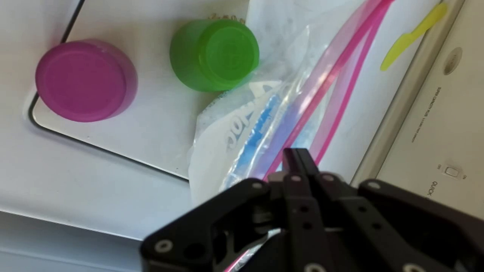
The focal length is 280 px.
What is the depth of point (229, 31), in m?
0.225
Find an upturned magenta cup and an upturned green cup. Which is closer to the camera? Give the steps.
Upturned magenta cup: pixel (87, 81), depth ≈ 19.6 cm
Upturned green cup: pixel (226, 54), depth ≈ 22.9 cm
Compare the depths: 19.6 < 22.9
Closer: upturned magenta cup
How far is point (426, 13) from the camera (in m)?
0.449
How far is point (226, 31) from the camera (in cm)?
22.4
